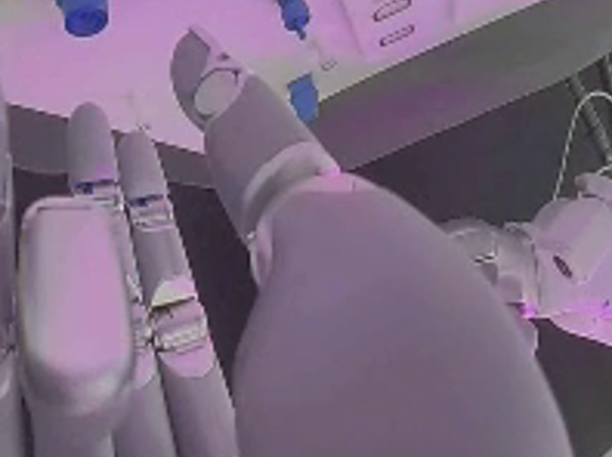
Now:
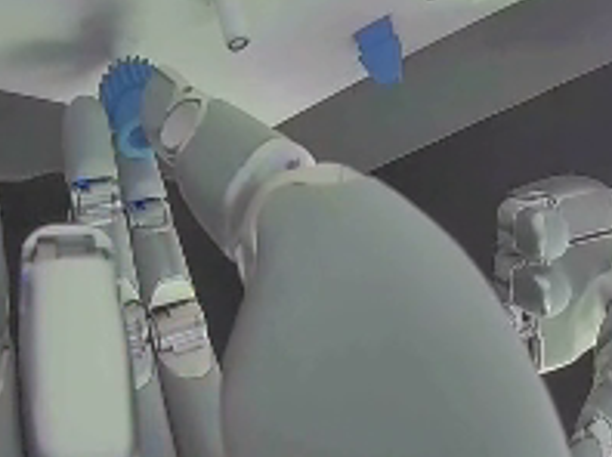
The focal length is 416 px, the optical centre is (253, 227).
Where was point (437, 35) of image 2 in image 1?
[344, 85]
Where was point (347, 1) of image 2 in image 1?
[277, 68]
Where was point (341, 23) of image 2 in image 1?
[275, 80]
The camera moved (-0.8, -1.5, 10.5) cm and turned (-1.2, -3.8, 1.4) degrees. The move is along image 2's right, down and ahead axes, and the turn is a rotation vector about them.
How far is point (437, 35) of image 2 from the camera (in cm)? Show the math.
In image 1: (344, 85)
Lens distortion: too large to triangulate
Depth by eye ≈ 22.5 cm
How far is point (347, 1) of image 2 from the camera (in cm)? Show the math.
In image 1: (277, 68)
Lens distortion: too large to triangulate
Depth by eye ≈ 16.5 cm
